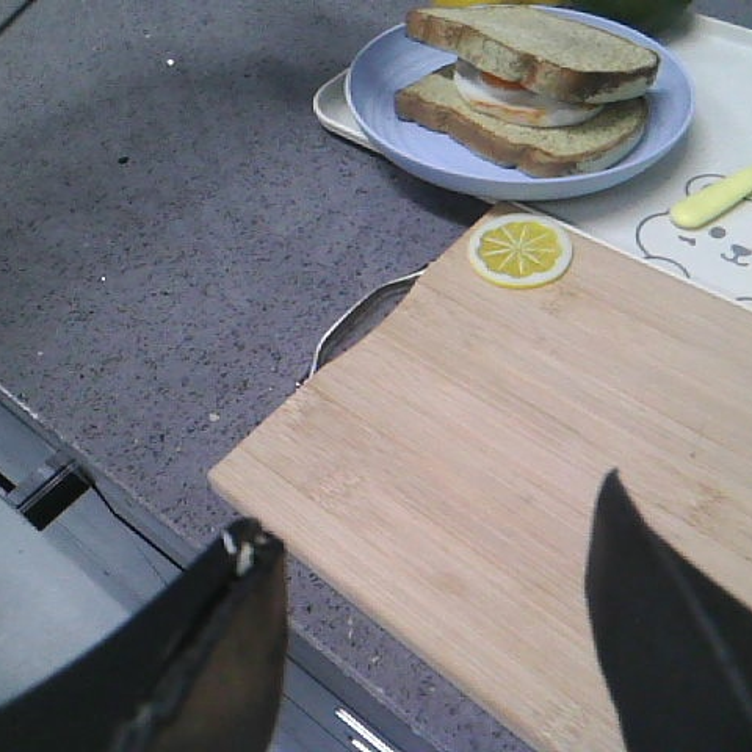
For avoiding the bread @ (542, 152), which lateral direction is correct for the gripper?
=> left
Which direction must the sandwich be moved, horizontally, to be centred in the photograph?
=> left
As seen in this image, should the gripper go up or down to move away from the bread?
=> down
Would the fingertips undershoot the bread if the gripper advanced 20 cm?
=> yes
